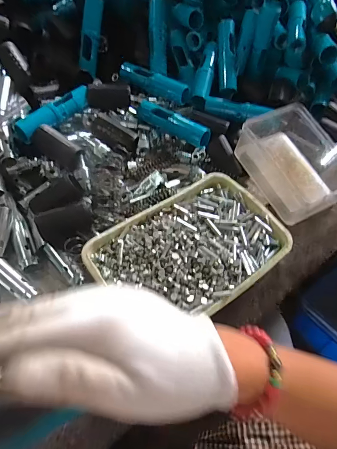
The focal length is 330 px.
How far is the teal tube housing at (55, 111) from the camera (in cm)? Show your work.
Opposite edges: (15, 136), (87, 93)
Physical span: about 11.7 cm
Span in the image = sqrt((87 - 15)^2 + (136 - 93)^2) = 84 px
Depth = focal length * physical span / span in the image = 330 * 11.7 / 84 = 46.0 cm
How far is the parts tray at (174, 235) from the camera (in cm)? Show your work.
Opposite edges: (96, 282), (253, 196)
Physical span: about 20.2 cm
Span in the image = sqrt((253 - 96)^2 + (282 - 196)^2) = 179 px
Depth = focal length * physical span / span in the image = 330 * 20.2 / 179 = 37.2 cm
